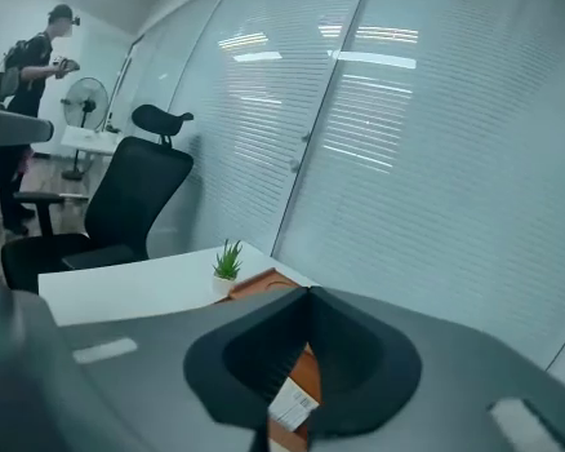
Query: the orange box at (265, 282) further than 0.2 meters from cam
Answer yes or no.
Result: Yes.
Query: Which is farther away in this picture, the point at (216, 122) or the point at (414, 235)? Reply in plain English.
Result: Looks like the point at (216, 122).
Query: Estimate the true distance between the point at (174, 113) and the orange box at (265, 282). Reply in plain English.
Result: Roughly 1.151 meters in a straight line.
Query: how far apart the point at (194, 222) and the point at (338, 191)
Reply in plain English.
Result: Best guess: 0.749 meters.
